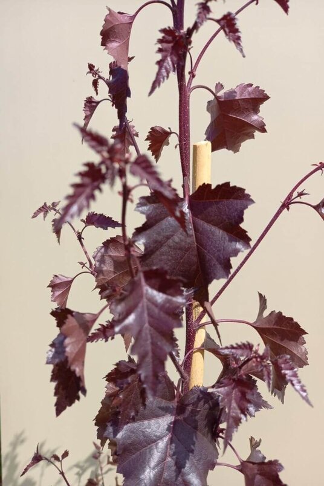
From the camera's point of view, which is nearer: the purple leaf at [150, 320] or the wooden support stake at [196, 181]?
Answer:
The purple leaf.
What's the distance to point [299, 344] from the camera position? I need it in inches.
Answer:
About 17.6 inches.
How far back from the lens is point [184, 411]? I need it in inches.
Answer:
About 16.3 inches.
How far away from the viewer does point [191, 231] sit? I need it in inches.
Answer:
About 15.2 inches.
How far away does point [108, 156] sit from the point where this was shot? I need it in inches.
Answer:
About 12.0 inches.
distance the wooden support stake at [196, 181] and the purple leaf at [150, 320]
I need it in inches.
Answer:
About 6.0 inches.
